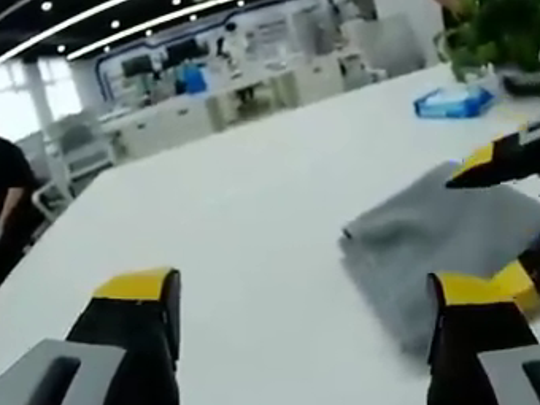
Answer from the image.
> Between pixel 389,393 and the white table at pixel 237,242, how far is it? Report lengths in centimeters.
30.7 centimeters
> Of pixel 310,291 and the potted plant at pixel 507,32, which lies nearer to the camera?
Pixel 310,291
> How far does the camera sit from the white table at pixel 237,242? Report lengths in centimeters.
47.2 centimeters
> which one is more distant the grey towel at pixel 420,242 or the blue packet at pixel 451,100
The blue packet
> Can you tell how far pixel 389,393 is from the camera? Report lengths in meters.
0.206 meters
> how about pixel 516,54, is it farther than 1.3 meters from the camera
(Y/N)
N
